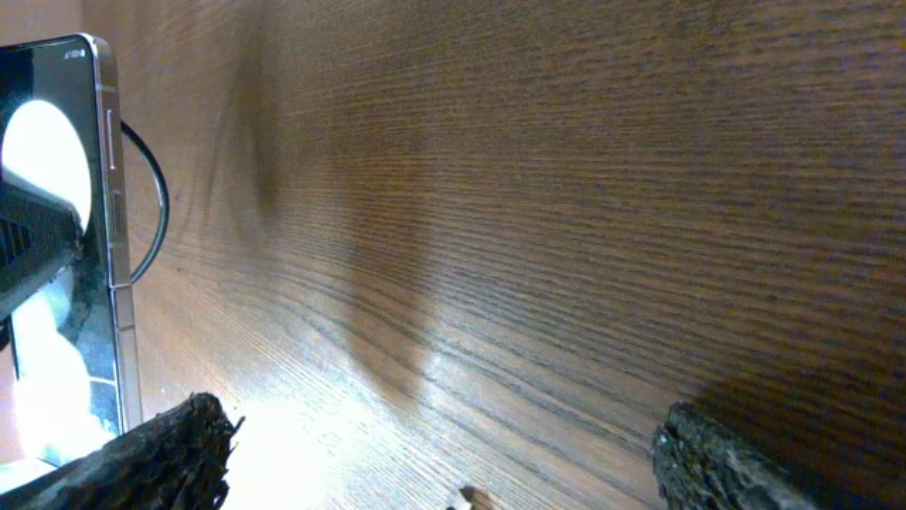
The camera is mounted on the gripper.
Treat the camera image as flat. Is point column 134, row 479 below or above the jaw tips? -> Point column 134, row 479 appears below the jaw tips in the camera image.
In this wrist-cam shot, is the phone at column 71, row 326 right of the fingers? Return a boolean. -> False
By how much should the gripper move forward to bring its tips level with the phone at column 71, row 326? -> 7.2 centimetres along the approach axis.
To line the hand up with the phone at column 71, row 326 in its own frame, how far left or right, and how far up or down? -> It's 14.3 centimetres to the left and 2.6 centimetres down.
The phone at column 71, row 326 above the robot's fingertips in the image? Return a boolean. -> True.
